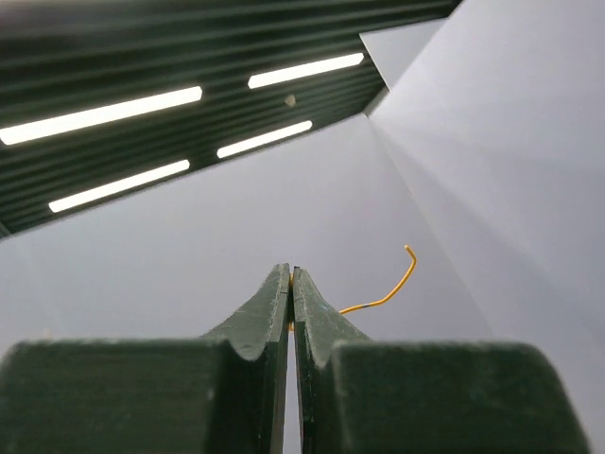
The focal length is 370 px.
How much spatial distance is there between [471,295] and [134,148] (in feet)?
7.664

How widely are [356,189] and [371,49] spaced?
516 millimetres

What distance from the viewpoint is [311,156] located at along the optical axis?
2.868 feet

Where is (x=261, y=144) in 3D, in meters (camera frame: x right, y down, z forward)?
(-0.317, -0.811, 3.499)

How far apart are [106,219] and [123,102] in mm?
1691

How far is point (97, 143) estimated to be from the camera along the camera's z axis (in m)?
2.278

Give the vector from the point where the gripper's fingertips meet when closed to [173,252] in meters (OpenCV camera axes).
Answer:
(-0.225, 0.022, 0.542)

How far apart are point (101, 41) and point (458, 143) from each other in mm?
1642

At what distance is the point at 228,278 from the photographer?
715 mm

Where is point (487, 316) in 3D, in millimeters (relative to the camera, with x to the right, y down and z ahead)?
(477, 213, 913)

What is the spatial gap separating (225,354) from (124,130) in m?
2.585

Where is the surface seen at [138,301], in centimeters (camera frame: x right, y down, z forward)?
(-27.3, 12.3, 64.3)

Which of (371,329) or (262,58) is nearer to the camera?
(371,329)

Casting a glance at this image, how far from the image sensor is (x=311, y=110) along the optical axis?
3.452 m

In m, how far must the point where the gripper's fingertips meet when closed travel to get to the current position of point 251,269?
0.598

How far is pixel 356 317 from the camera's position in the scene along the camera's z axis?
0.794 meters

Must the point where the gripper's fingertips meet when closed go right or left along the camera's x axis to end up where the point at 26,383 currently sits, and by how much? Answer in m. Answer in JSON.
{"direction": "left", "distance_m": 0.022}

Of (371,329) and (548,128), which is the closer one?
(548,128)

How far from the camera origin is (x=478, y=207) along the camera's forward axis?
2.562 feet

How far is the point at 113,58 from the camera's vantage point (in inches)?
69.44

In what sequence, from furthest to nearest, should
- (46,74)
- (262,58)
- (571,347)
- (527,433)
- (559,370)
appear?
(262,58) > (46,74) > (559,370) > (571,347) > (527,433)

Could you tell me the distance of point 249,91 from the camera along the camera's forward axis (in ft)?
8.714

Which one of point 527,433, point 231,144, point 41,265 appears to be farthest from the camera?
point 231,144

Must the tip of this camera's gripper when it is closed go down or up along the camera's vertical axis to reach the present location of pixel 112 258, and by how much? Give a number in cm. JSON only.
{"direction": "down", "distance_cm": 3.2}

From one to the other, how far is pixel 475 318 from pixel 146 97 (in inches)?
80.39

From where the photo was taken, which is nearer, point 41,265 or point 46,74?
point 41,265

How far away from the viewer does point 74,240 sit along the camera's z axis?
635 millimetres
